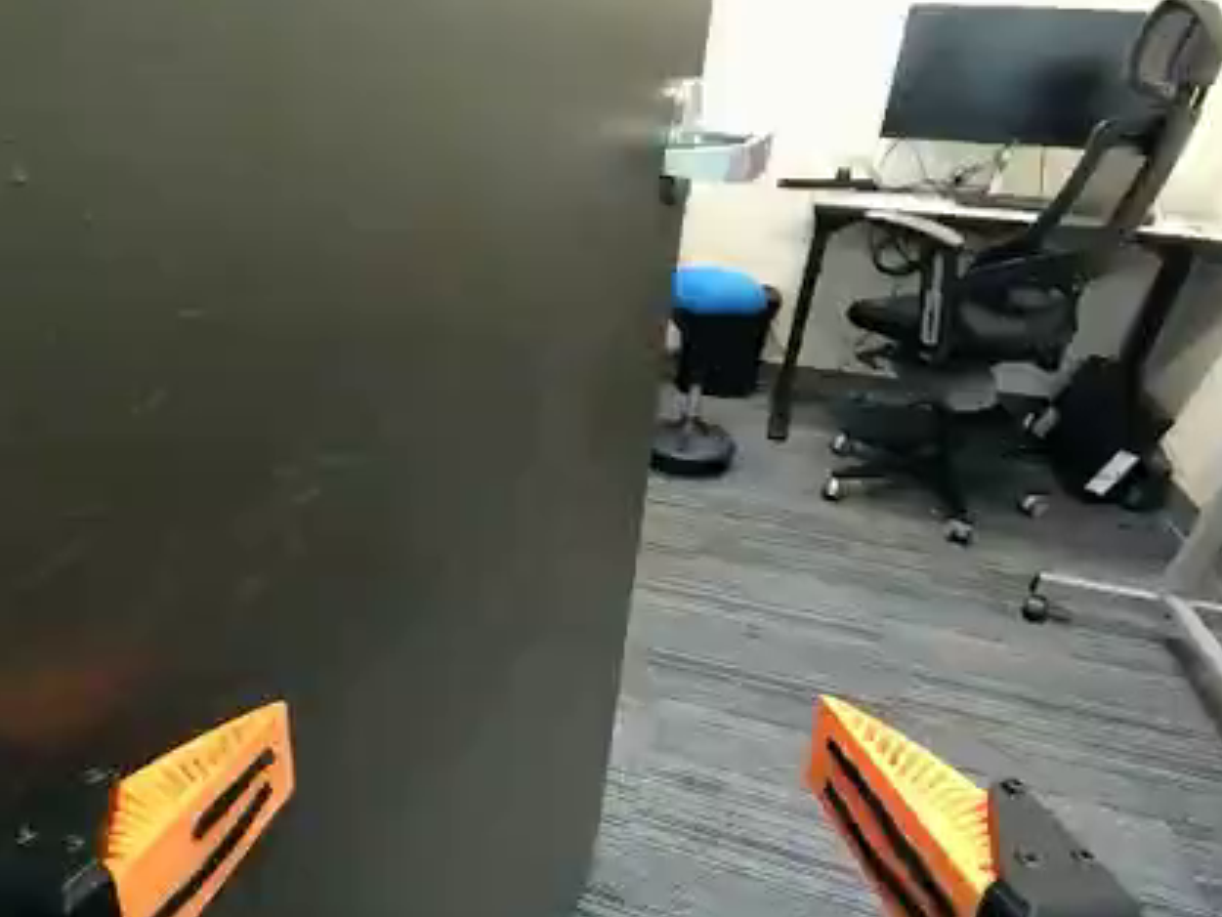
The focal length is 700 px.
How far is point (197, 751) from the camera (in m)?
0.153
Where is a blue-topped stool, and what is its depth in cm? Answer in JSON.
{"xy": [725, 309], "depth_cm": 200.4}
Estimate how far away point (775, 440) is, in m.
2.602
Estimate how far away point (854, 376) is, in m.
2.886
